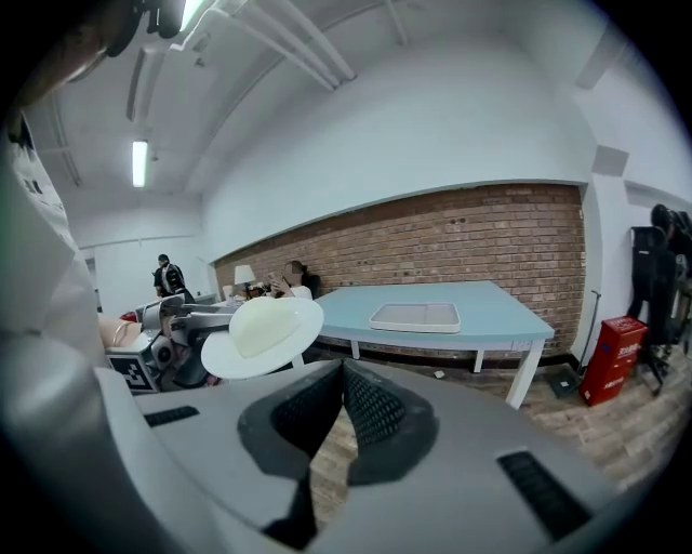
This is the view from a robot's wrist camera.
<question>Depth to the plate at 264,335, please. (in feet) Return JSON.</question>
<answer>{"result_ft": 0.5}</answer>
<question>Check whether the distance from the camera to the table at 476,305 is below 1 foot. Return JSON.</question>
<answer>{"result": false}</answer>
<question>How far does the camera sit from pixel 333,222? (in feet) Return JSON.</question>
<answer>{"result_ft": 5.1}</answer>
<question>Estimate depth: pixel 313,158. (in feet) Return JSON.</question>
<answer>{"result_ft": 4.5}</answer>
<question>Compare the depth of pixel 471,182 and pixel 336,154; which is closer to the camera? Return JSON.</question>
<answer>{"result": "pixel 471,182"}</answer>
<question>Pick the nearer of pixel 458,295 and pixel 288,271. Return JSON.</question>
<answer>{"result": "pixel 458,295"}</answer>
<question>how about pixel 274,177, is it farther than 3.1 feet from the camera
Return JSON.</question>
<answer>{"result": true}</answer>
